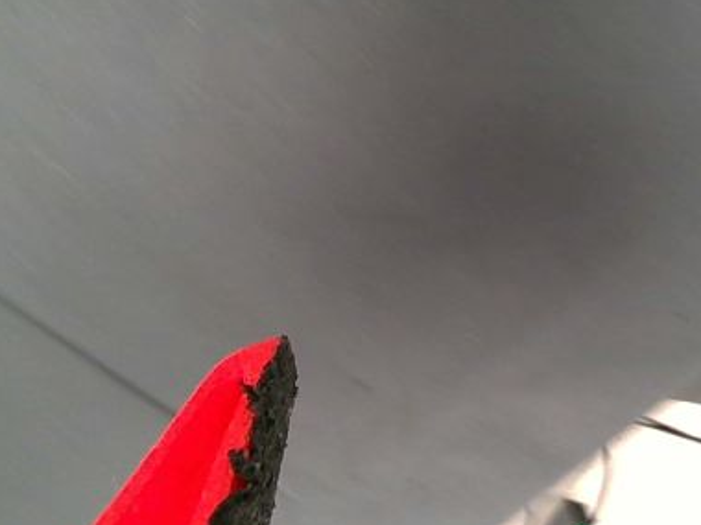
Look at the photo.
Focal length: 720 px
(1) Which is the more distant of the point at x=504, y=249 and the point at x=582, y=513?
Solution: The point at x=582, y=513.
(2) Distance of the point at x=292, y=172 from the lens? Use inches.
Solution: 7.8 inches.
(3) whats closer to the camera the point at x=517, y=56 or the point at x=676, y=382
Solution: The point at x=517, y=56.
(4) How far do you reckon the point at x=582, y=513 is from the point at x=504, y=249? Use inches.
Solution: 49.3 inches.
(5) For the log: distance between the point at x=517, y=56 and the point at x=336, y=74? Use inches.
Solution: 1.9 inches.
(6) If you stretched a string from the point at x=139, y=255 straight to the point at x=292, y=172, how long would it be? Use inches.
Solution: 1.9 inches.
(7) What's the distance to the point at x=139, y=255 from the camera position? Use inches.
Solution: 8.1 inches.
